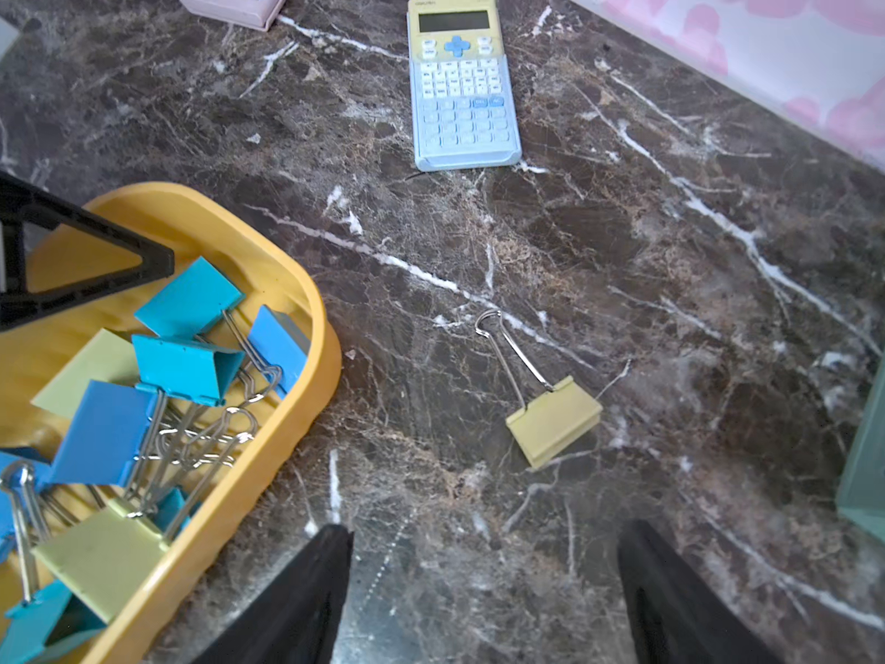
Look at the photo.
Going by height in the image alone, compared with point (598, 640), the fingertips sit higher.
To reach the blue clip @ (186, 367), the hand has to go left.
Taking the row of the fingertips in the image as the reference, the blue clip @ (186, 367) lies above it.
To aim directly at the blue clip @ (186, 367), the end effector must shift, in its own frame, down.
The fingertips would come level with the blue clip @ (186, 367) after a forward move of 0.117 metres.
